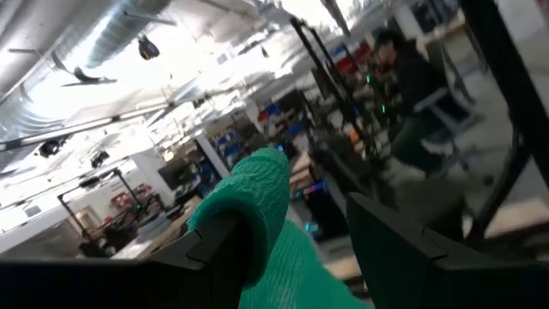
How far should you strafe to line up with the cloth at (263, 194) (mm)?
Left 14 mm.
